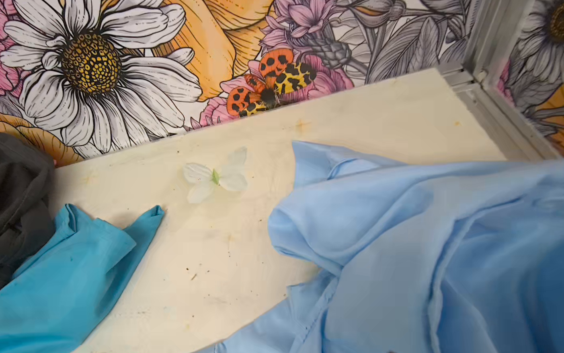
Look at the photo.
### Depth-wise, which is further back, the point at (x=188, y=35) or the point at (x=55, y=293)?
The point at (x=188, y=35)

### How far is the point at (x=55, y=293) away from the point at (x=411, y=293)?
Approximately 355 mm

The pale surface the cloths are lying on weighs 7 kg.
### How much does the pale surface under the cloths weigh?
7 kg

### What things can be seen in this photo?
Several pieces of cloth and a small flower-like object lie on a pale surface, with a floral-patterned backdrop and a metal frame behind.

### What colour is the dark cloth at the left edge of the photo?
Dark grey

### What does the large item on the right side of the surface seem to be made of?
Fabric

